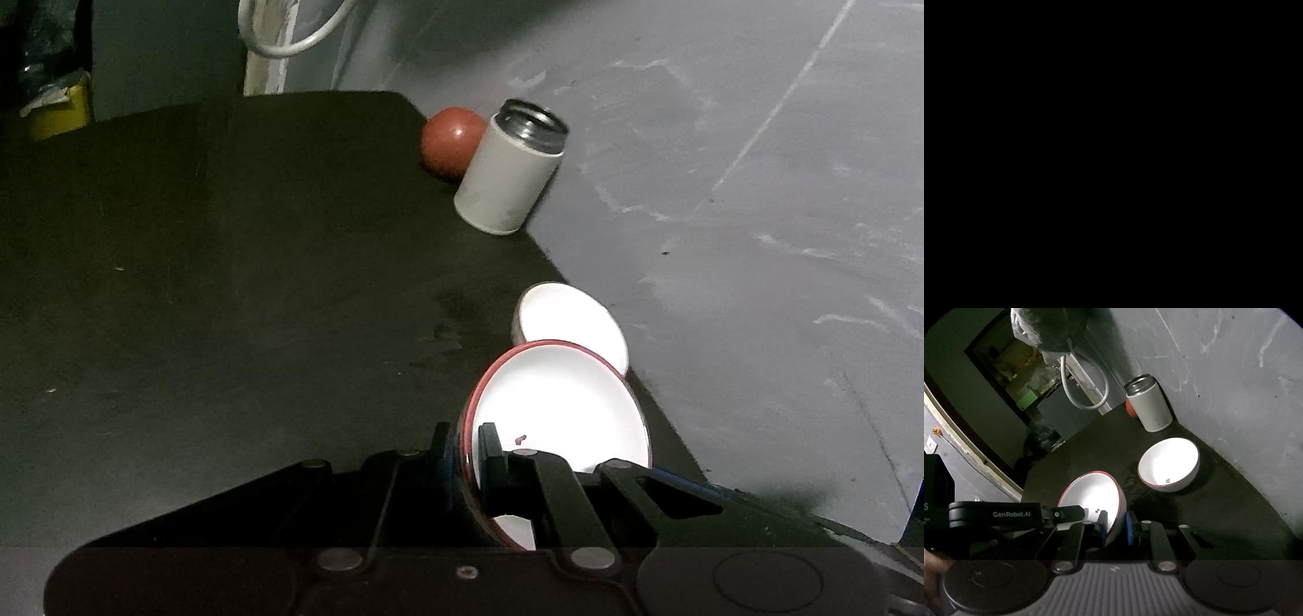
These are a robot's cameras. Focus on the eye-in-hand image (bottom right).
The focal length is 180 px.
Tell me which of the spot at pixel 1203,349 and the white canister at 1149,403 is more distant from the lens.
the white canister at 1149,403
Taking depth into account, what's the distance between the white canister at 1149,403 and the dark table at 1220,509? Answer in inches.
8.7 in
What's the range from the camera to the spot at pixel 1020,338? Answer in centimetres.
29.9 cm
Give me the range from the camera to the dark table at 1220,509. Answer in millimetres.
177 mm
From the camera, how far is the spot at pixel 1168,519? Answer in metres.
0.209 m
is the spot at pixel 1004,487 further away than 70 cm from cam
yes
